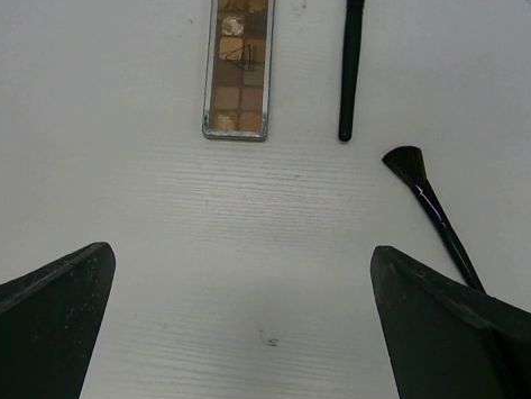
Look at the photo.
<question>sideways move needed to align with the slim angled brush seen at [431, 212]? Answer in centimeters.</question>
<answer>13.9 centimetres right</answer>
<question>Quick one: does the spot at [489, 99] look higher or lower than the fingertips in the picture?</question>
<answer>higher</answer>
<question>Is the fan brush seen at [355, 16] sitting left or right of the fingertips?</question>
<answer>right</answer>
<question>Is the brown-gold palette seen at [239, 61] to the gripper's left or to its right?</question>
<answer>left</answer>
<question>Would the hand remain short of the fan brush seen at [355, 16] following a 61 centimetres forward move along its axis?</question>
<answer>nope</answer>
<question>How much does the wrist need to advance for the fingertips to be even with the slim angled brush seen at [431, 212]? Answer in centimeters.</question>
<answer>12.8 centimetres</answer>
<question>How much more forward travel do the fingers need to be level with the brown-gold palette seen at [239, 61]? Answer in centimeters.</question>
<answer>23.0 centimetres</answer>
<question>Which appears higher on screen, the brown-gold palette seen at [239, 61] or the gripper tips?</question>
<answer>the brown-gold palette seen at [239, 61]</answer>
